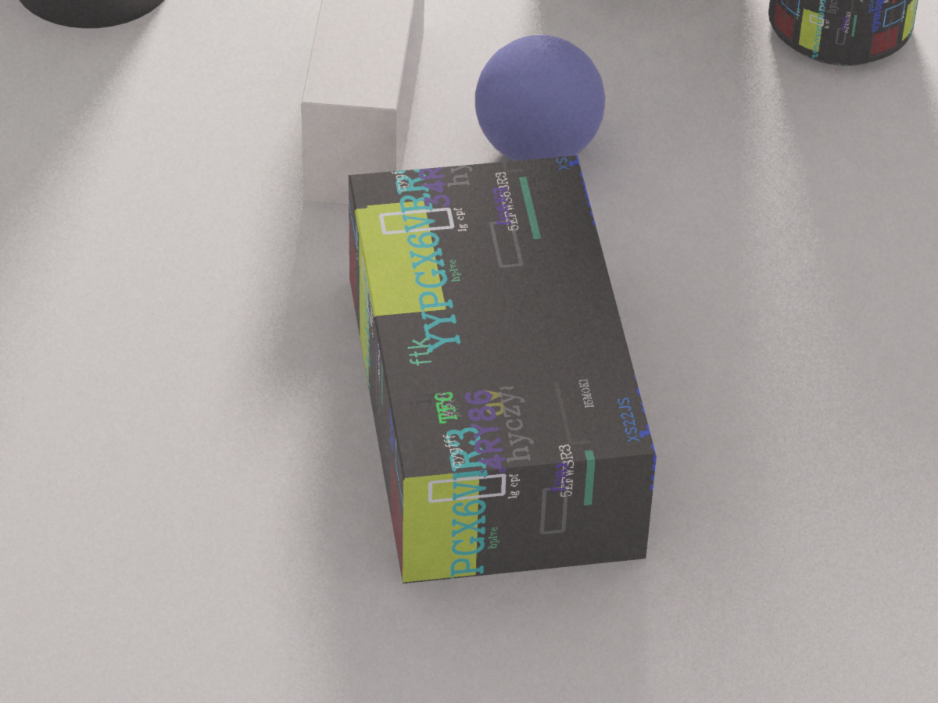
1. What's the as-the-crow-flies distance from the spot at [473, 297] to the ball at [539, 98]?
13.7 cm
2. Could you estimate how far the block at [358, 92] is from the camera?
121.3 cm
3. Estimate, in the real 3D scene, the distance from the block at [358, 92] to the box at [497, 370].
17.3 cm
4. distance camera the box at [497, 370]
109.7 cm
